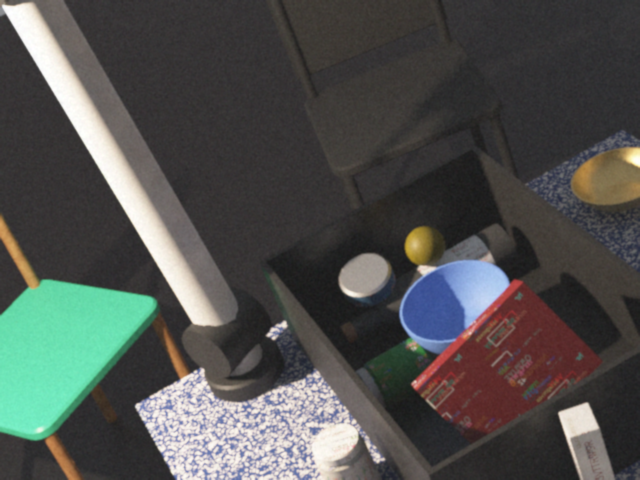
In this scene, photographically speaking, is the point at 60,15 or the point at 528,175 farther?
the point at 528,175

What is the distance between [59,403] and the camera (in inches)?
117.06

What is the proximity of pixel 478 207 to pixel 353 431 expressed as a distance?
54.2cm

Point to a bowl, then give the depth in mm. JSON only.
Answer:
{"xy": [449, 301], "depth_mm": 2133}

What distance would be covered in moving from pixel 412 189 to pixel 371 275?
0.17 m

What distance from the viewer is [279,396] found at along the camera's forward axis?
2203 mm

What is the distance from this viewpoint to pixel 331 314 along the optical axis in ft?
7.54

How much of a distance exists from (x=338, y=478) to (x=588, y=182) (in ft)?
2.40

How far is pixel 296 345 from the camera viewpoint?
2.29 meters

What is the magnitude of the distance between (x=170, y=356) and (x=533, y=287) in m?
1.25

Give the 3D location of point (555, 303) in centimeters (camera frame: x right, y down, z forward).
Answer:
(36.2, 9.8, 215.6)

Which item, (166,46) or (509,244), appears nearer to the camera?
(509,244)

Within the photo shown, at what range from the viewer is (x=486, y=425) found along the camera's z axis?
187.6cm

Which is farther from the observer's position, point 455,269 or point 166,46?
point 166,46

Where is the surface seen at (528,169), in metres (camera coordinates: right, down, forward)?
(0.582, -0.197, 3.912)

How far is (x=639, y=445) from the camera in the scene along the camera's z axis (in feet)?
6.04

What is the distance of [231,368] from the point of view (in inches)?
85.60

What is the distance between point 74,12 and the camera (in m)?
5.95
